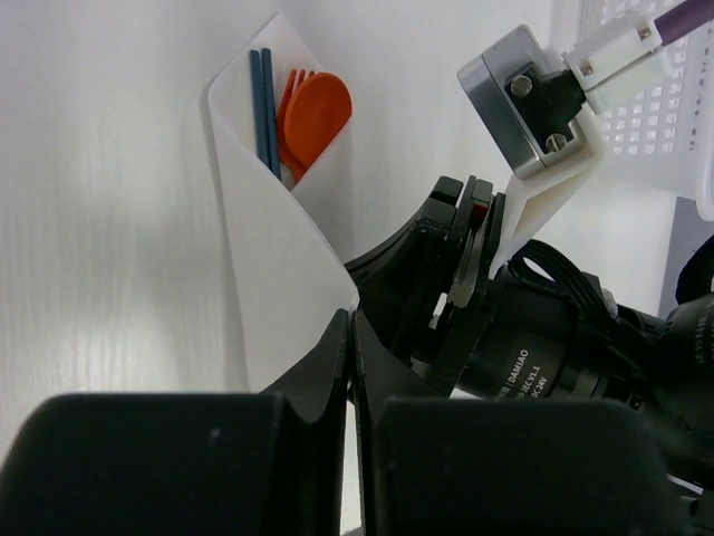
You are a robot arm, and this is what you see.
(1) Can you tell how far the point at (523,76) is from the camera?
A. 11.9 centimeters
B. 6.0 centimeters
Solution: A
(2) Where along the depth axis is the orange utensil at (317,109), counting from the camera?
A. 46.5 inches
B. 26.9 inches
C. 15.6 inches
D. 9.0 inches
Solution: D
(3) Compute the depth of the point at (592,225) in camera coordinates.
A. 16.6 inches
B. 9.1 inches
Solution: A
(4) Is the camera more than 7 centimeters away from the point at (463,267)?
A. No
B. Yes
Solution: B
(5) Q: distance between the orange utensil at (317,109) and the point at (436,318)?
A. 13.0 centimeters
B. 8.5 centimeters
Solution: A
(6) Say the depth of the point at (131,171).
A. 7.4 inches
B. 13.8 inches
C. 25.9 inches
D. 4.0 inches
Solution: A
